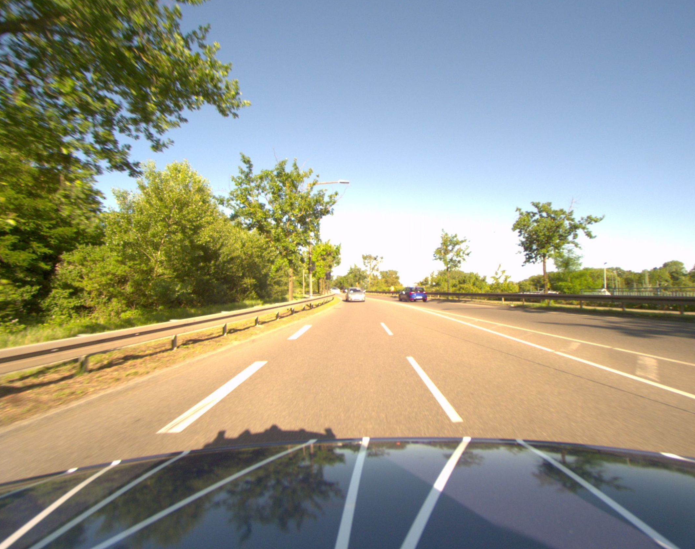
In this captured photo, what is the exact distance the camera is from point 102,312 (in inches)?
561

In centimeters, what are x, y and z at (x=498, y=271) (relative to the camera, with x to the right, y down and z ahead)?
(1466, -21, 2781)

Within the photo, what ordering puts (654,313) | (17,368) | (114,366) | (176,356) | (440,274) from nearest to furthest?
(17,368), (114,366), (176,356), (654,313), (440,274)

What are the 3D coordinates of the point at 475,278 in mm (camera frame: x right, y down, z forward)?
(16831, 570, 37735)

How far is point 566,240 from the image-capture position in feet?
55.2

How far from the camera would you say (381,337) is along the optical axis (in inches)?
366

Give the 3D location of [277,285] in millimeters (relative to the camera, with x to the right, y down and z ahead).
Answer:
(-7740, 1364, 34463)

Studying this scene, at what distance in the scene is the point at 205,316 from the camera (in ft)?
50.6

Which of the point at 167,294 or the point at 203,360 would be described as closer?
the point at 203,360

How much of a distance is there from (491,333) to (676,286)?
1242 cm

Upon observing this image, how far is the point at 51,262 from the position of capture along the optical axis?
16155mm

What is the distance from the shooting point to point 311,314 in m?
15.6

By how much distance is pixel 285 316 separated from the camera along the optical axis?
1496 cm

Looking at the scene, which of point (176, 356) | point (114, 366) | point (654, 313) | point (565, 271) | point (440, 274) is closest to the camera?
point (114, 366)

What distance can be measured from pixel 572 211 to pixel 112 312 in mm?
24541

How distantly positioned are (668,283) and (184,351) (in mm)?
21141

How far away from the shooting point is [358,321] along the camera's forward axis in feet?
44.4

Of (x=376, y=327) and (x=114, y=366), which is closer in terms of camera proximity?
(x=114, y=366)

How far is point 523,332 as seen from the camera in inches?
358

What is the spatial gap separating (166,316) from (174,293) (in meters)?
1.49

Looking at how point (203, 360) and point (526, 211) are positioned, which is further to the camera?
point (526, 211)

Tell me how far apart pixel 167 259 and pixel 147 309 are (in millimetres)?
3779

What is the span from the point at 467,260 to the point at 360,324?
2010cm
